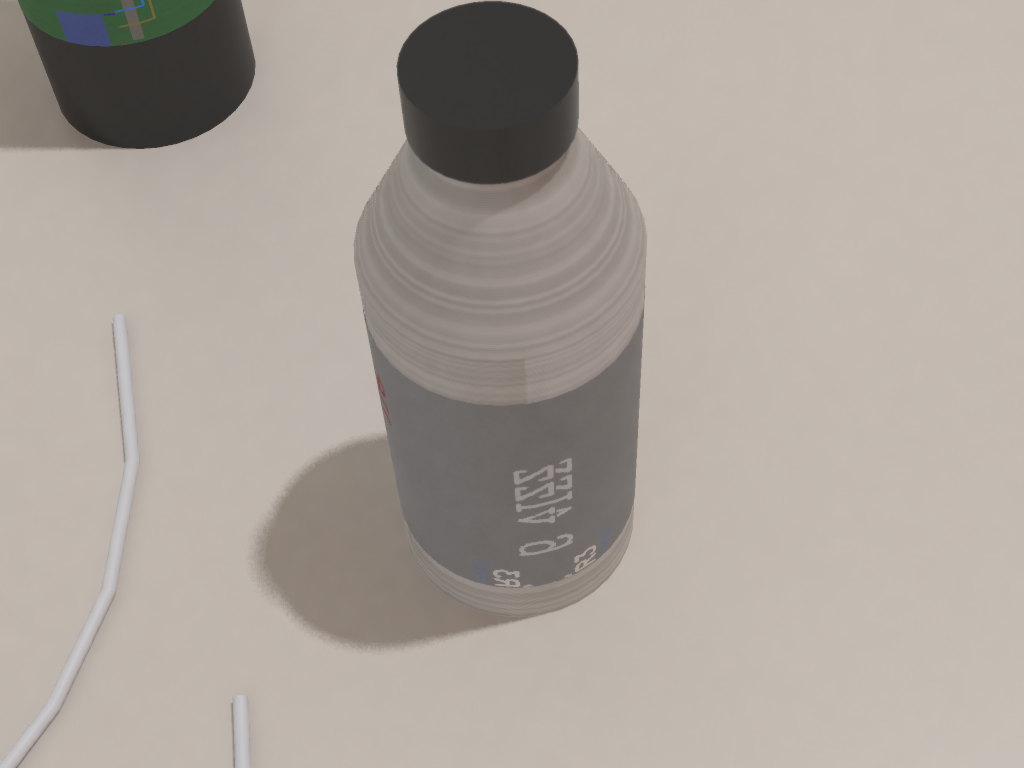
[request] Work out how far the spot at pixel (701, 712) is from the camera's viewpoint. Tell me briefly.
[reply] Looks like 0.349 metres.
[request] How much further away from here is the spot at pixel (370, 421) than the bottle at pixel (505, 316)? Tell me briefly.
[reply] 0.122 metres more distance.
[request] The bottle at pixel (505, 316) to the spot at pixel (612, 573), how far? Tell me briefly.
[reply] Roughly 0.113 metres in a straight line.
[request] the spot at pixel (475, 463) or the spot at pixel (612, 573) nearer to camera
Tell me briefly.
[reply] That's the spot at pixel (475, 463).
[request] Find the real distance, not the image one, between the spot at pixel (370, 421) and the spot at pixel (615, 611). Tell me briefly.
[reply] Roughly 0.081 metres in a straight line.
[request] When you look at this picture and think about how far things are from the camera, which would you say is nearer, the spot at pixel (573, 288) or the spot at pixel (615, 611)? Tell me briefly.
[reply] I'd say the spot at pixel (573, 288).
